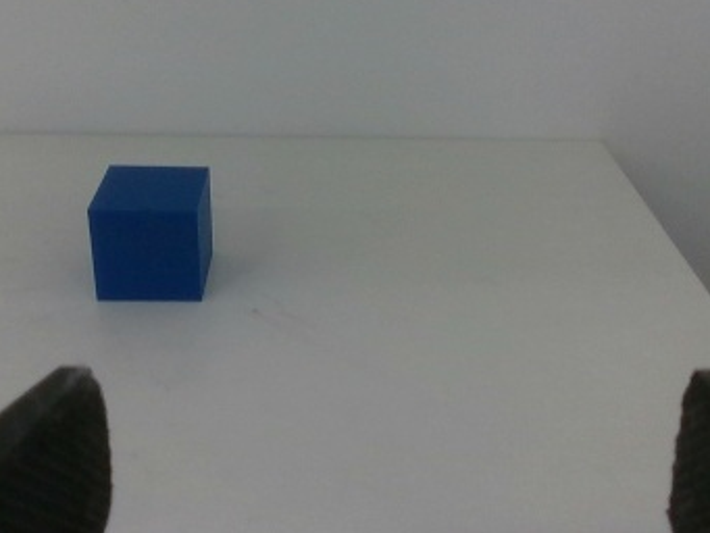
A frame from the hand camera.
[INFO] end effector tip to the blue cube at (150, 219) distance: 13.3 inches
